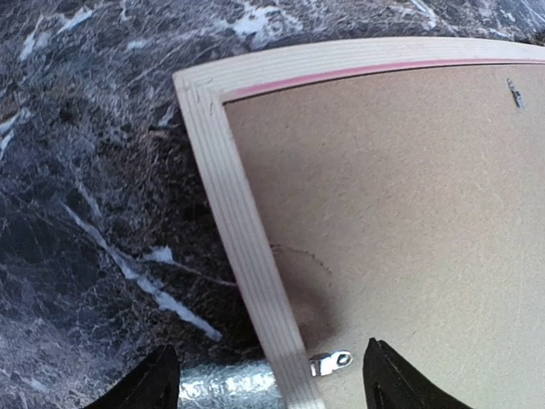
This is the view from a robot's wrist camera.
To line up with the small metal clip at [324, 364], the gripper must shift right.
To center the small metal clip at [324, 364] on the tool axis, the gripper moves 2.4 cm to the right and 2.3 cm down.
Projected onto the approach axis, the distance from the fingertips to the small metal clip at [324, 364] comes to 1.4 cm.
